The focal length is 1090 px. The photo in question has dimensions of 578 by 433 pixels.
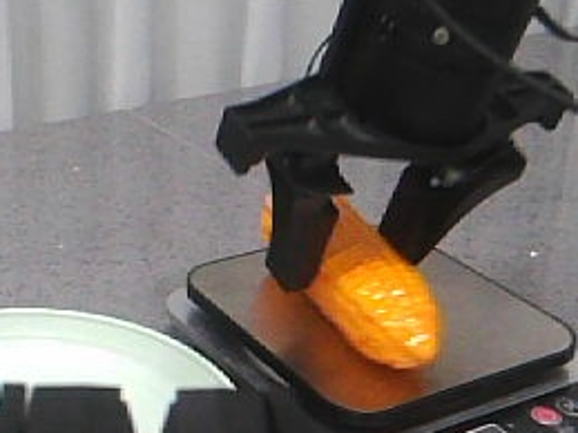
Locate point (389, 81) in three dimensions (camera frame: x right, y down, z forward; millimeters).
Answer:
(37, -50, 416)

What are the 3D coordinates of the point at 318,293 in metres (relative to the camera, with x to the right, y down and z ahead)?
(0.012, 0.033, 0.478)

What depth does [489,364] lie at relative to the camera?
47.9 cm

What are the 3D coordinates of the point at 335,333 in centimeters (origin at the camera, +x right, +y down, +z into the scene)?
(2.0, 5.2, 48.9)

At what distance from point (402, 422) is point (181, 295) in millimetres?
140

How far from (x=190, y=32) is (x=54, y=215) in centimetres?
28.3

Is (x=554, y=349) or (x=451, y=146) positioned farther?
(x=554, y=349)

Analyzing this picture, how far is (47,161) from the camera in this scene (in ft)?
2.479

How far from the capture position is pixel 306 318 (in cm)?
50.2

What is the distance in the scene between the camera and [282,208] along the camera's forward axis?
0.455m

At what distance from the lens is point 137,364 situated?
1.602 ft

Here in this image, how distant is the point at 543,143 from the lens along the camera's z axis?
841 mm

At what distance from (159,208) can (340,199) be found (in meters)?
0.217

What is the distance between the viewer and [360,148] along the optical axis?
16.78 inches

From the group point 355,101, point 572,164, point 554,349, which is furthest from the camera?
point 572,164

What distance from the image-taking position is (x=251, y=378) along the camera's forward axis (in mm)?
482

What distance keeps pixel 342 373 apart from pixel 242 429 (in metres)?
0.356

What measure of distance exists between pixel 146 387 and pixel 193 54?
48.3 cm

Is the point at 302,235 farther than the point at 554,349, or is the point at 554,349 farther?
the point at 554,349

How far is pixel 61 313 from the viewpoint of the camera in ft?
1.652

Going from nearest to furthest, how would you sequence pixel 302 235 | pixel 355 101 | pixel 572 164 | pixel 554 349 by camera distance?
pixel 355 101, pixel 302 235, pixel 554 349, pixel 572 164

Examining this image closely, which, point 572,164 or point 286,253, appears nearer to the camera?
point 286,253

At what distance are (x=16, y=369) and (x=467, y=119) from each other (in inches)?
8.96
